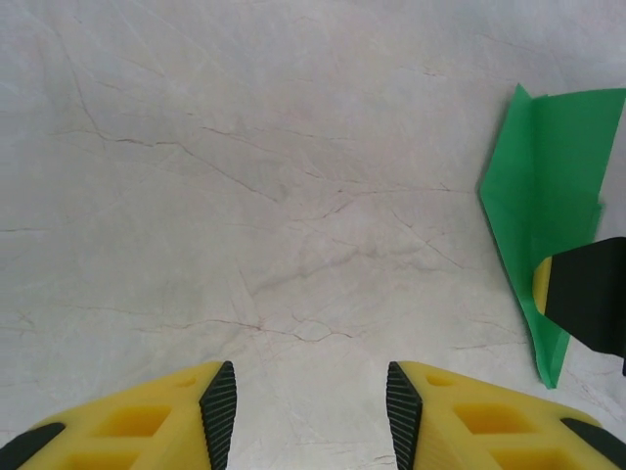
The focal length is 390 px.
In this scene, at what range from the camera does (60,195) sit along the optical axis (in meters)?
0.174

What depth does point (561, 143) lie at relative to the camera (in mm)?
258

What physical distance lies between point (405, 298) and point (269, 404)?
0.097 metres

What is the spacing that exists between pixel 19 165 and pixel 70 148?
22 mm

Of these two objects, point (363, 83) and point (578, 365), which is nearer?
point (363, 83)

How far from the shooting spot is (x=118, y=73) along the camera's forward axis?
0.629 feet

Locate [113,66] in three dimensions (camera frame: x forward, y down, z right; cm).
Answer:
(19.1, -8.6, -9.7)

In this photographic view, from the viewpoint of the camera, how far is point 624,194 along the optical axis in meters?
0.308

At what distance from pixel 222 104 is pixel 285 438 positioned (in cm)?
17.6

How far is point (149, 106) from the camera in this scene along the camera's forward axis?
19.4cm

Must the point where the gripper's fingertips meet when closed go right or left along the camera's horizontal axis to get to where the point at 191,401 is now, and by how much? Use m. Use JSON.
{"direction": "left", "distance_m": 0.022}

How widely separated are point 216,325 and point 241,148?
93 millimetres

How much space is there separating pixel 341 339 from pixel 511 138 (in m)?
0.188

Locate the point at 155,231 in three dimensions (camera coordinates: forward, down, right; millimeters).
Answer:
(186, -2, -74)

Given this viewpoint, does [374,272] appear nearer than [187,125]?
No

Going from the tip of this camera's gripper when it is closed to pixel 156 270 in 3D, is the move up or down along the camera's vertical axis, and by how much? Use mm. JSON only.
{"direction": "up", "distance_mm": 19}

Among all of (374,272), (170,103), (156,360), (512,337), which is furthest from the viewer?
(512,337)

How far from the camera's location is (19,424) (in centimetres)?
15.7

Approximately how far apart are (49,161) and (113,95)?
44 mm

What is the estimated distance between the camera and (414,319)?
22.6cm

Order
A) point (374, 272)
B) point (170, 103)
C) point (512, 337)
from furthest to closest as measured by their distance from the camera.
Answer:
point (512, 337) → point (374, 272) → point (170, 103)

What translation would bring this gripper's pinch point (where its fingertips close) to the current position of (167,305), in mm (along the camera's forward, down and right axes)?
(90, -2, -67)

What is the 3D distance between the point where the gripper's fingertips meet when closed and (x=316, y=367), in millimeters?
114

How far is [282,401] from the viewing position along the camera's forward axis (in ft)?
0.634

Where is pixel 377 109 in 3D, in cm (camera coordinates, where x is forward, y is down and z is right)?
(24.0, -8.0, 4.4)

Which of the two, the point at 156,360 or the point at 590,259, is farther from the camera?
the point at 590,259

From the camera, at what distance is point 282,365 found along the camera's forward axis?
0.196 meters
